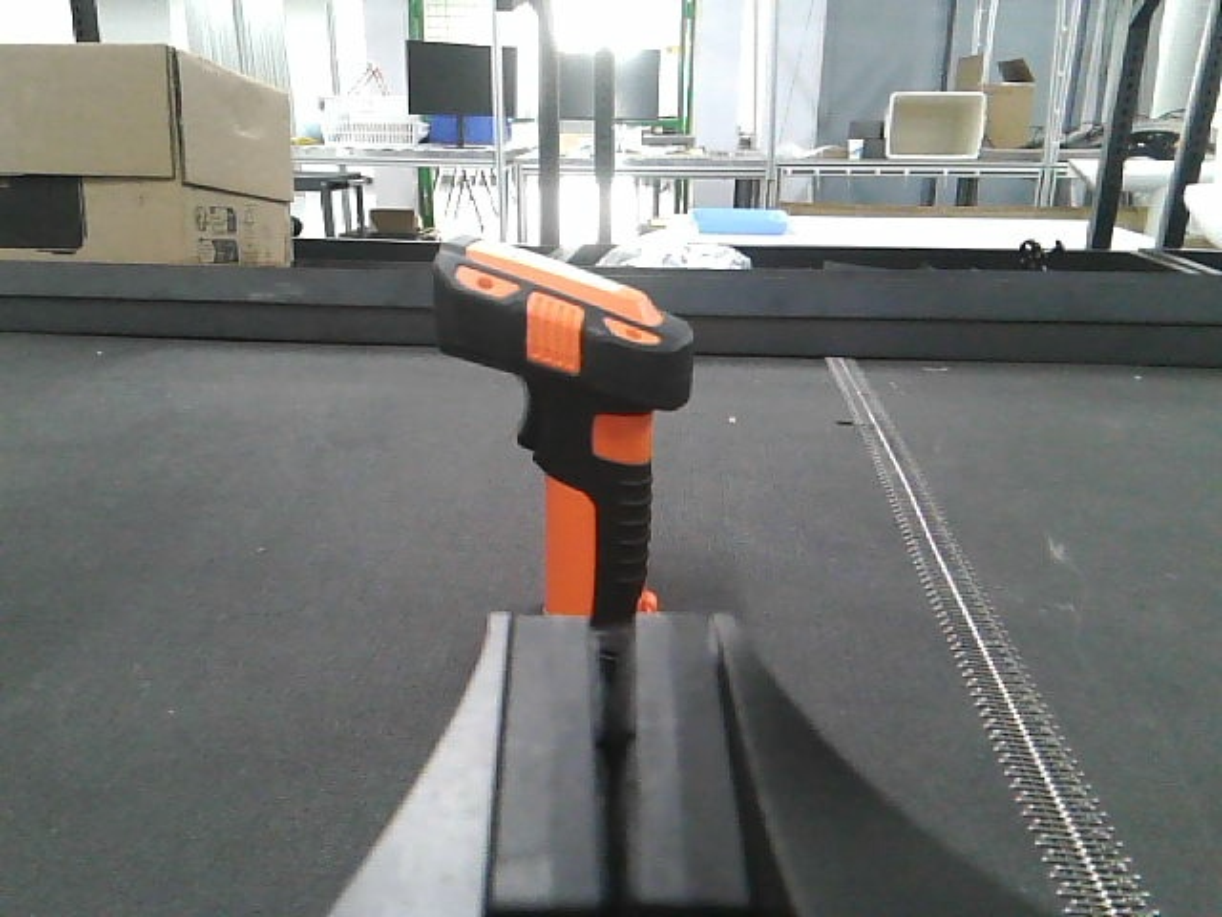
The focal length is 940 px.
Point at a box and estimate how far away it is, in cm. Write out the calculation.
Location: (146, 153)
Opposite edges: (146, 44), (146, 262)
Span in pixels = 262 - 44 = 218 px
True span ~ 21.8 cm
Distance from the camera = focal length * true span / span in pixels = 940 * 21.8 / 218 = 94.0 cm
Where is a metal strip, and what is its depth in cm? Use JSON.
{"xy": [1093, 874], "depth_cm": 31.2}
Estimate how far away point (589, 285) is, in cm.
37.0
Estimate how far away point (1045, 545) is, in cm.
54.3
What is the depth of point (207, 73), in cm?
103.2
